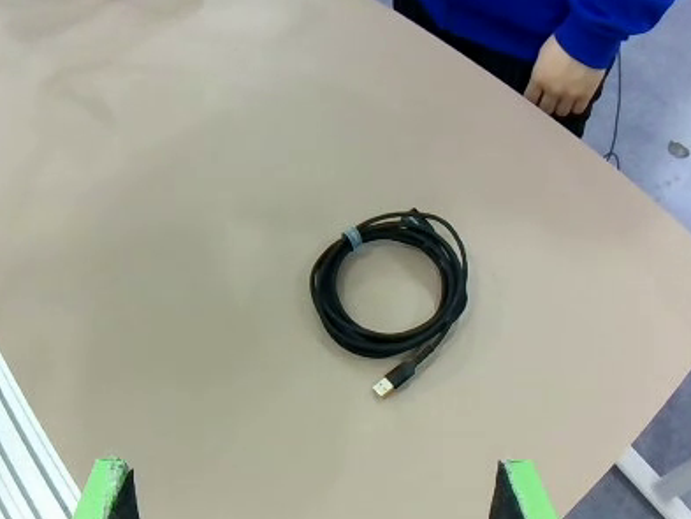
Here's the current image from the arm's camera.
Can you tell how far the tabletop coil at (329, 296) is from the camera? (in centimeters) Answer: Roughly 52.3 cm
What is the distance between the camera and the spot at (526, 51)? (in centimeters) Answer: Roughly 86.8 cm
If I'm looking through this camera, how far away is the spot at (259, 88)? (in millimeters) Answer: Roughly 688 mm
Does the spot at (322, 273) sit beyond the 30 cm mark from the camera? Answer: Yes
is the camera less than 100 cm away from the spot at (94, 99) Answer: Yes
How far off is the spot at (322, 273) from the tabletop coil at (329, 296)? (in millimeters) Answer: Roughly 22 mm
